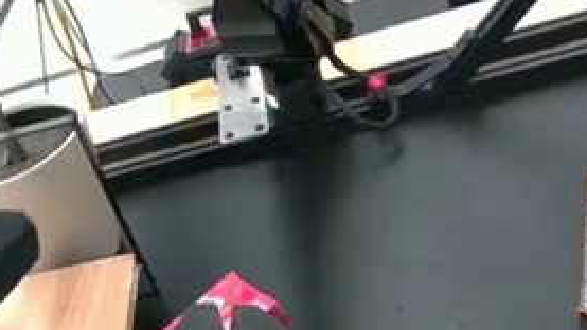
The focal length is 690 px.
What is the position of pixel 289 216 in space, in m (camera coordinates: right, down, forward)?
(-0.006, 0.046, 0.606)

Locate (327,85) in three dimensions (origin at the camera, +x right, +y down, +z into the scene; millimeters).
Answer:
(30, -78, 708)

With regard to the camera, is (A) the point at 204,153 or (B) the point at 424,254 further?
(A) the point at 204,153

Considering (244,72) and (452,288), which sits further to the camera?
(244,72)

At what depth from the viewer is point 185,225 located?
0.63 m

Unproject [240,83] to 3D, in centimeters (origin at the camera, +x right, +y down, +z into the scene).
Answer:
(-6.0, -8.8, 76.0)

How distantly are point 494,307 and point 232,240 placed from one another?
8.65 inches

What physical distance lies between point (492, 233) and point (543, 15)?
0.32 meters

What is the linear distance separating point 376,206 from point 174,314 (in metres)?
0.19

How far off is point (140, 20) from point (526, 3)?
266.7 cm

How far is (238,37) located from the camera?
0.62 metres

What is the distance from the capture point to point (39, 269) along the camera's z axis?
0.56 meters

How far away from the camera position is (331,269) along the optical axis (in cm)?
54.8

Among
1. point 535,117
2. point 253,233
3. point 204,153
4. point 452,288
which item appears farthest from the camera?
point 204,153

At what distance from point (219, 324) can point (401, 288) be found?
0.44 m

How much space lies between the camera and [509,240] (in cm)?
53.7

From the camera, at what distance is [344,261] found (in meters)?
0.55

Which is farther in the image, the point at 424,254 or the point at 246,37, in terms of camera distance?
the point at 246,37

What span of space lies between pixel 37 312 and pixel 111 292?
6.4 cm

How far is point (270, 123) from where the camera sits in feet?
2.27

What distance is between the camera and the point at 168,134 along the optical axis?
0.73m

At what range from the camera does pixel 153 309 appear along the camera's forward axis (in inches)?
21.64

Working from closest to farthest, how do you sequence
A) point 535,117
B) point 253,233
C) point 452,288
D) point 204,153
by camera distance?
point 452,288 < point 253,233 < point 535,117 < point 204,153
